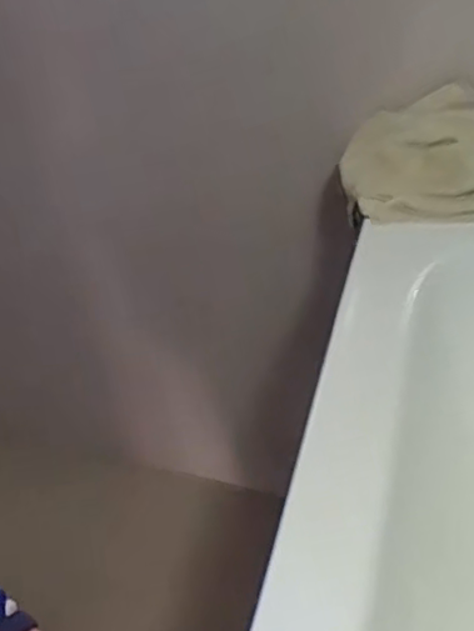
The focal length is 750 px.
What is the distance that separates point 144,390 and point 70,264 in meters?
0.281

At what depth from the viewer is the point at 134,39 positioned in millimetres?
909

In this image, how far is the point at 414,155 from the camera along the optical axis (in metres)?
0.759

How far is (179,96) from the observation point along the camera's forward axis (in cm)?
101.5

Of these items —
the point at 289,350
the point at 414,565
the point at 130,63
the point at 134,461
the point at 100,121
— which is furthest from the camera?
the point at 134,461

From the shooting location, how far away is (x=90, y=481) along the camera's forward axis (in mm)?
1500

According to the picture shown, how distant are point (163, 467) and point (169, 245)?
1.510 feet

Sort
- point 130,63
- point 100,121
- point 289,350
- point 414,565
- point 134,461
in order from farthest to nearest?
point 134,461 > point 289,350 > point 100,121 > point 130,63 > point 414,565

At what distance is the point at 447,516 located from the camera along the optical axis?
677mm

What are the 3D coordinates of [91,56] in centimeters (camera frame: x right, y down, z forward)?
(-19.7, -35.3, 98.6)

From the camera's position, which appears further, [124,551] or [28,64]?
[124,551]

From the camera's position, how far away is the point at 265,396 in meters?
1.347

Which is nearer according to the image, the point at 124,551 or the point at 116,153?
the point at 116,153

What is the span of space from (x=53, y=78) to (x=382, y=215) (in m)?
0.591

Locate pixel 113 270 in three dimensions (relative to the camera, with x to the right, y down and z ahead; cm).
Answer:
(-22.3, -8.2, 133.0)

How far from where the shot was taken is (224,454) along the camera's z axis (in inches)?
55.65

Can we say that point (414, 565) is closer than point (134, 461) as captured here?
Yes

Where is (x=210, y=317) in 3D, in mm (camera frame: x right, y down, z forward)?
(-48, 3, 1319)

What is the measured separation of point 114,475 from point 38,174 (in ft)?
2.012

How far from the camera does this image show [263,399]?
135.1 centimetres

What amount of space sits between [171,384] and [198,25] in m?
0.709

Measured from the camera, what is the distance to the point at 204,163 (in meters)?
1.114

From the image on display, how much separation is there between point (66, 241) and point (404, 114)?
75.9 centimetres
